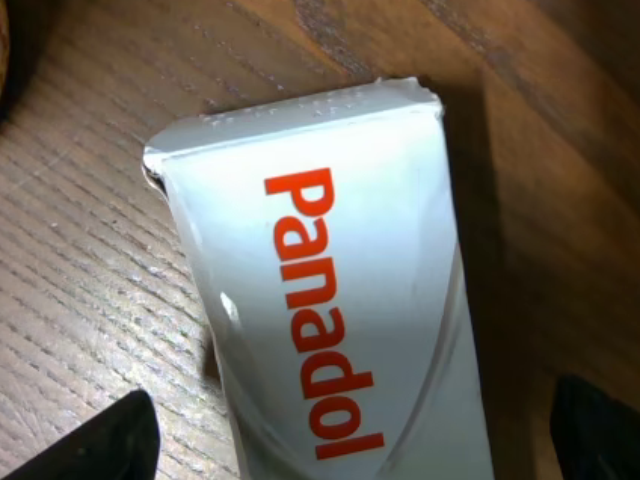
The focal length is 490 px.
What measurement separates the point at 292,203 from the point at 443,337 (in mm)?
33

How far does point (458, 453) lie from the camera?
0.083m

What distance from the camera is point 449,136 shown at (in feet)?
0.328

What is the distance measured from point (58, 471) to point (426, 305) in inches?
2.32

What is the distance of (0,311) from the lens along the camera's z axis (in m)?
0.114

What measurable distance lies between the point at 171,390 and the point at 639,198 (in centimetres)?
10.9

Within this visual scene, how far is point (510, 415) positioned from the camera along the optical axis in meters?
0.105

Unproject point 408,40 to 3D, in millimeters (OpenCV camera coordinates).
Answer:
(18, -40, 99)

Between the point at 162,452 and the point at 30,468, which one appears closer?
the point at 30,468

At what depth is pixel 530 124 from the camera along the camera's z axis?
0.098 m

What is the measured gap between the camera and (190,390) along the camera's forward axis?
0.366ft

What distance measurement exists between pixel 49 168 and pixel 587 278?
0.118 metres

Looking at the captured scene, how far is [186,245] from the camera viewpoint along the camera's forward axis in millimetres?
82

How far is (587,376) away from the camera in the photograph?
0.103 metres

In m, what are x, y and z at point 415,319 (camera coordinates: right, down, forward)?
(0.016, 0.013, 0.080)

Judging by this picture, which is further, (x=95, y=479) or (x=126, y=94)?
(x=126, y=94)

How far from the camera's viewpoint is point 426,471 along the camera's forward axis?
0.082 m

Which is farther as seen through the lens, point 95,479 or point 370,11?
point 370,11

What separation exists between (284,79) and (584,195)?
0.218 ft

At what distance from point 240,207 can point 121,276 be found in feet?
0.151

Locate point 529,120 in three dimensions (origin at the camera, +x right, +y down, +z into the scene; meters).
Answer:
(0.043, -0.024, 0.098)
